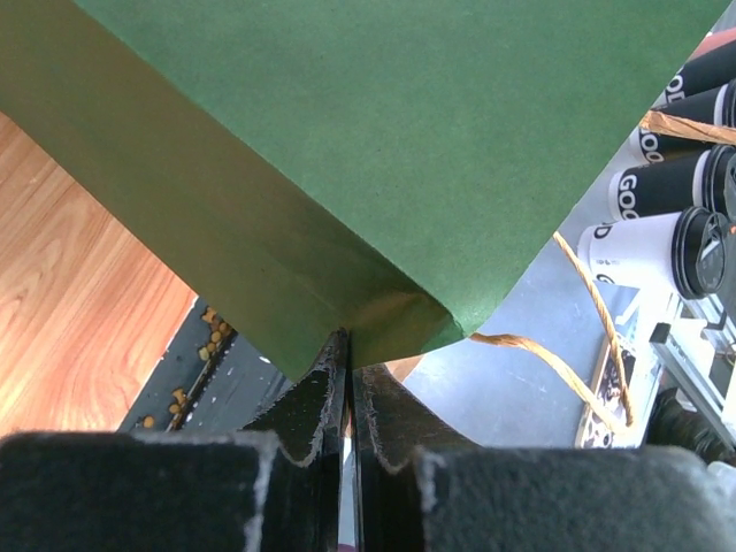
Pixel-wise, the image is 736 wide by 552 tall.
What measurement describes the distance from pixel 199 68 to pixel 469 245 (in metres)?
0.07

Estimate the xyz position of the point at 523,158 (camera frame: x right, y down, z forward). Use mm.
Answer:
(32, -24, 103)

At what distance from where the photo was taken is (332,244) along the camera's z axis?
0.10 meters

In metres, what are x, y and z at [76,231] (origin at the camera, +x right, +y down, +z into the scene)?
(-0.158, -0.024, 0.263)

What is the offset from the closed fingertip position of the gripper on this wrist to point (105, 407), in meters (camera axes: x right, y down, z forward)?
(-0.144, 0.056, 0.126)

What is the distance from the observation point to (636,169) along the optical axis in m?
0.57

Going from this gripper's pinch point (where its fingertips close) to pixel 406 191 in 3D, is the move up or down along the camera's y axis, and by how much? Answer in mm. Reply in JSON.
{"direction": "up", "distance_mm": 35}

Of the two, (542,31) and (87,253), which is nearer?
(542,31)

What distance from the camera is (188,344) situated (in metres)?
0.32

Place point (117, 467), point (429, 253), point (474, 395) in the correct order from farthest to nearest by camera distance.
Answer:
1. point (474, 395)
2. point (429, 253)
3. point (117, 467)

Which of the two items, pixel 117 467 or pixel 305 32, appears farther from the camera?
pixel 305 32

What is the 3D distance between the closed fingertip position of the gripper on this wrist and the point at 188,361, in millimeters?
206

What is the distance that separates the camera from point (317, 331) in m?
0.14

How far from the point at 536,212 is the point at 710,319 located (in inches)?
32.34

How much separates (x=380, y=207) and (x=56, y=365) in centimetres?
24.4

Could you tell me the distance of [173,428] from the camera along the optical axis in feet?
1.01

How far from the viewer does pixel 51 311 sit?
0.26 metres

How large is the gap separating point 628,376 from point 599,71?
1.973 feet

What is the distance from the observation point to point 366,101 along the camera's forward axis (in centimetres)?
10.2

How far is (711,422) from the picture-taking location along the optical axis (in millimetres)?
799

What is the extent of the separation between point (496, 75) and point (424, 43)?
0.056 ft

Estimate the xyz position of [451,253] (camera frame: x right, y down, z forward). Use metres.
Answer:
(0.016, -0.004, 0.094)

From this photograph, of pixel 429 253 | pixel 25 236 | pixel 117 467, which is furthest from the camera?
pixel 25 236

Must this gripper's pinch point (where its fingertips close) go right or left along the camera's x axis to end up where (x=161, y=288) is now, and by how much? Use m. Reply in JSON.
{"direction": "left", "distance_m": 0.117}

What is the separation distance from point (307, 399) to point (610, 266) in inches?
20.10

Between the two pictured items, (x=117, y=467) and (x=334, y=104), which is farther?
(x=334, y=104)

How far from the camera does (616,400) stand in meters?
0.61
